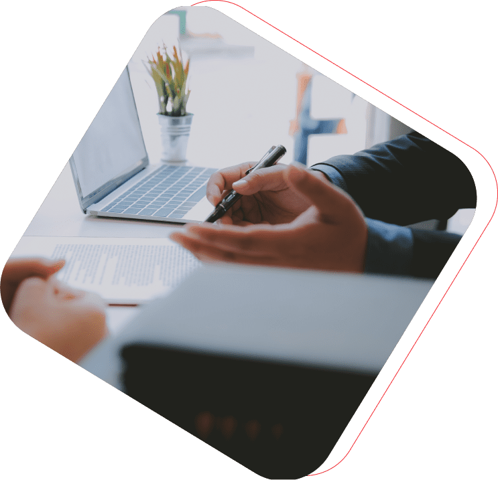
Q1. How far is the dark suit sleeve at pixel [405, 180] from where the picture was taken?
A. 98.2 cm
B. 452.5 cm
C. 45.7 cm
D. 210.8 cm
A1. A. 98.2 cm

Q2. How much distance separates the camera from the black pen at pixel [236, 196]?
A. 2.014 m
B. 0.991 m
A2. B. 0.991 m

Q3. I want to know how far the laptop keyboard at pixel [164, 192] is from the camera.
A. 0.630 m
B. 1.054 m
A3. B. 1.054 m

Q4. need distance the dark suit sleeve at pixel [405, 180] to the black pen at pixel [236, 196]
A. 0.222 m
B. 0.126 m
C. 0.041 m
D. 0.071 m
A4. A. 0.222 m

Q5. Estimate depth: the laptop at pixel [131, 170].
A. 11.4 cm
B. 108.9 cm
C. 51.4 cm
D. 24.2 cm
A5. B. 108.9 cm

